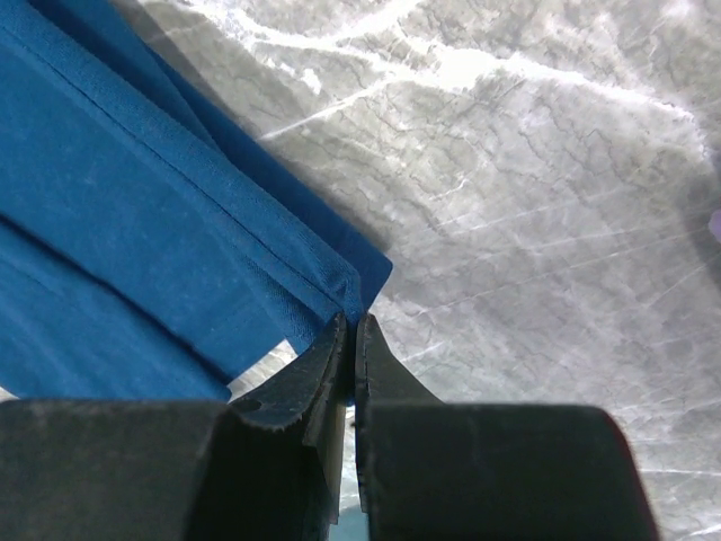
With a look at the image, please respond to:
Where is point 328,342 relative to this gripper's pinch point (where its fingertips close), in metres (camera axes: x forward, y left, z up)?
(-0.036, 0.005, 0.000)

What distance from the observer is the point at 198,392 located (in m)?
0.235

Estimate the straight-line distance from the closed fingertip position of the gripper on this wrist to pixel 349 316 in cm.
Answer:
0.9

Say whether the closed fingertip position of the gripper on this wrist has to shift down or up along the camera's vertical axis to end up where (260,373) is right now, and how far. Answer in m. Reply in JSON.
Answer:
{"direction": "down", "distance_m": 0.039}

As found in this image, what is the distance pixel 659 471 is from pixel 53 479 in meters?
0.302

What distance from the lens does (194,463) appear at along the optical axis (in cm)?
3.1

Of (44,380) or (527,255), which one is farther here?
(44,380)

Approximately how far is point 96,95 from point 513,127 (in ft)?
0.510

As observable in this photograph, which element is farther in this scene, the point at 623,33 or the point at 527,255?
the point at 527,255

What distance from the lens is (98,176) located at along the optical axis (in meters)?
0.190

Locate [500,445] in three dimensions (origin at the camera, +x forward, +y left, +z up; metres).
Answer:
(0.032, -0.009, -0.013)

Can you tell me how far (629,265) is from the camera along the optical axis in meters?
0.184

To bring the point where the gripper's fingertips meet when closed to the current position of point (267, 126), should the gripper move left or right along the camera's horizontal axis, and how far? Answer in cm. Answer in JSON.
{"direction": "left", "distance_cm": 3.4}

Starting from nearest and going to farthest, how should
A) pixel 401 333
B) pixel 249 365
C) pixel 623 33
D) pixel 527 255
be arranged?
pixel 623 33
pixel 527 255
pixel 401 333
pixel 249 365

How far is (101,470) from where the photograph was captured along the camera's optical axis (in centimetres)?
3.1

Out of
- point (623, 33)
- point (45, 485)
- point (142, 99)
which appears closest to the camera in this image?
point (45, 485)

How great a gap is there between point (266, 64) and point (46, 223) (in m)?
0.133

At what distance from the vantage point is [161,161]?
6.89 inches

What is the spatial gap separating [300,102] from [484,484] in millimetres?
159

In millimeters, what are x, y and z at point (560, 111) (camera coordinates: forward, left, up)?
(157, -68, 56)

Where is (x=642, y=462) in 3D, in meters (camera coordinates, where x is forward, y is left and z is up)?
(0.244, -0.153, -0.108)

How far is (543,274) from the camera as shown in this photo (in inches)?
7.52

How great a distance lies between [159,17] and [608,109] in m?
0.162

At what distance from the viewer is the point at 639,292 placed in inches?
7.49

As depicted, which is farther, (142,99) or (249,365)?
(249,365)

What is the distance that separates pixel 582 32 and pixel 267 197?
0.123 meters

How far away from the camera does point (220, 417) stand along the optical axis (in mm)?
34
